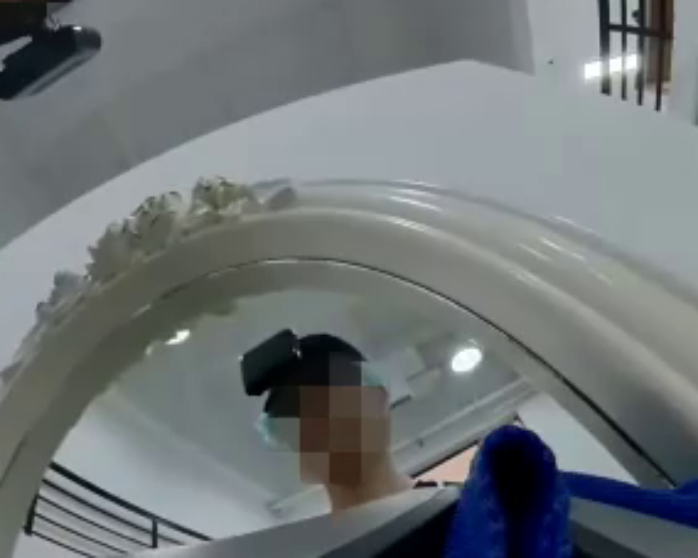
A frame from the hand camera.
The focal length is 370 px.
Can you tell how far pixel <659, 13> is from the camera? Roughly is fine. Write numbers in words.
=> One hundred sixty-one centimetres
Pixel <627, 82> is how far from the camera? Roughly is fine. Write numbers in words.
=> Two hundred twenty centimetres
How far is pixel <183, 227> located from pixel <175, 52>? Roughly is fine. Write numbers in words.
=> Three hundred eighty-five centimetres
